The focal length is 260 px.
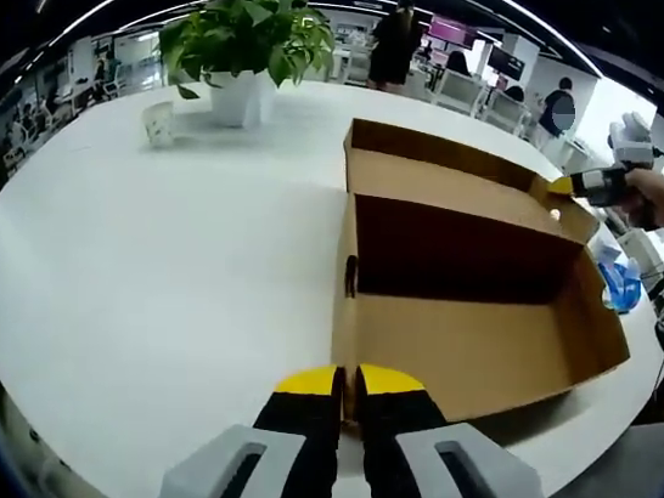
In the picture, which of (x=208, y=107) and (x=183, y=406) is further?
(x=208, y=107)

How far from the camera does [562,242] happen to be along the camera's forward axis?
194mm

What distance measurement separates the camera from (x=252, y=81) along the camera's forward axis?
39.1 cm

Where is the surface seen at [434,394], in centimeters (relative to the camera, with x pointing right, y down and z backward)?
(7.6, 11.1, -16.2)

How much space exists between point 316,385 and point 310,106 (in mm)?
682

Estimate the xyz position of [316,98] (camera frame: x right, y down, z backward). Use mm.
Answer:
(-53, -449, -677)

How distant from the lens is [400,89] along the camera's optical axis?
2.380 meters

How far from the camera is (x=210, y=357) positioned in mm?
178

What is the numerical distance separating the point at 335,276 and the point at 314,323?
5.5 cm

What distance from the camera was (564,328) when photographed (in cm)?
19.4

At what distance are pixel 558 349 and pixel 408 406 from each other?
0.257m

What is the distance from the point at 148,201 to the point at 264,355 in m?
0.280

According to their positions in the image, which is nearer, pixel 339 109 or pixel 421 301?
pixel 421 301

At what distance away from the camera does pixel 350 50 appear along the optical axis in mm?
2321

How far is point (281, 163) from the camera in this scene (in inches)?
15.09

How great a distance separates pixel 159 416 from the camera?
13.5 centimetres

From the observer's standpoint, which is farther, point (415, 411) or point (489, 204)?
point (489, 204)

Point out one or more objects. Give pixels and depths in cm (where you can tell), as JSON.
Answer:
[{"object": "lid", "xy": [463, 176], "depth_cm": 28.9}, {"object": "potted plant", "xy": [245, 37]}, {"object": "small paper cup", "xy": [157, 122], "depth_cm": 36.7}, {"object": "white table", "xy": [172, 279], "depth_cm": 22.1}, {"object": "brown cardboard shoe box", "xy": [476, 346], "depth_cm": 19.2}]
